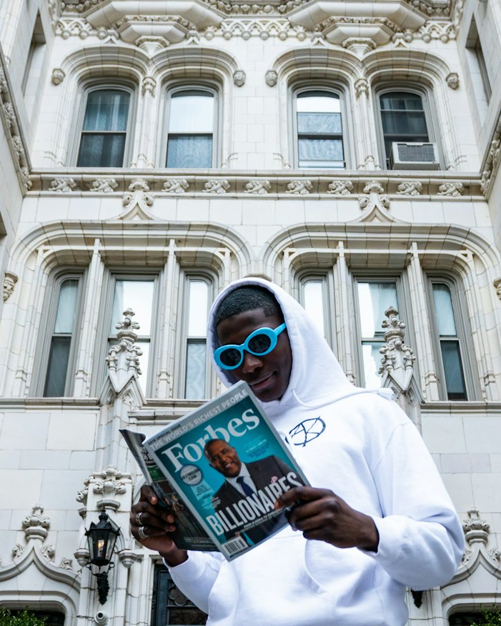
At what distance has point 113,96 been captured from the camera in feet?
53.9

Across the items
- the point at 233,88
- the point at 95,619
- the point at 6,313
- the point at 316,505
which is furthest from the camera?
the point at 233,88

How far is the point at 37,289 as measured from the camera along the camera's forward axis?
13.5m

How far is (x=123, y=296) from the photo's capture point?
13.9 m

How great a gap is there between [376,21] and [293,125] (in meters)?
2.76

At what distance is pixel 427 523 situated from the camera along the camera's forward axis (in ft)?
9.10

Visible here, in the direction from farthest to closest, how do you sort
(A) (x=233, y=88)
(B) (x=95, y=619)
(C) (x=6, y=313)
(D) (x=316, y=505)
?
(A) (x=233, y=88) > (C) (x=6, y=313) > (B) (x=95, y=619) > (D) (x=316, y=505)

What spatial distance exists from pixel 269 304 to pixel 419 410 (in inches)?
322

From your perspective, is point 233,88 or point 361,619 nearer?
point 361,619

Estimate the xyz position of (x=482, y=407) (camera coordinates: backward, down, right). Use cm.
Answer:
(-1183, 126, 310)

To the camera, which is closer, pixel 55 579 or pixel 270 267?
pixel 55 579

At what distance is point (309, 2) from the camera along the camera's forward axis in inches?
656

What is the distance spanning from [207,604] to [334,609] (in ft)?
1.84

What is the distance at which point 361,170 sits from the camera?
14.3 m

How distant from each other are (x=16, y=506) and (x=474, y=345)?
22.0ft

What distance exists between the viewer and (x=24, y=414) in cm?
1192

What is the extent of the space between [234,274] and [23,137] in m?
3.91

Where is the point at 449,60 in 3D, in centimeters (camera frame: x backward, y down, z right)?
(-1628, -470, 370)

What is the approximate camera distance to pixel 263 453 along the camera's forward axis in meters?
2.71

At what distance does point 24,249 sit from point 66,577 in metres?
5.23

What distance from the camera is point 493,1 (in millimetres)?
14267

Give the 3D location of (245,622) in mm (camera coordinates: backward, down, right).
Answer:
(-2834, 971, -15)

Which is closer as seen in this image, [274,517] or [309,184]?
[274,517]
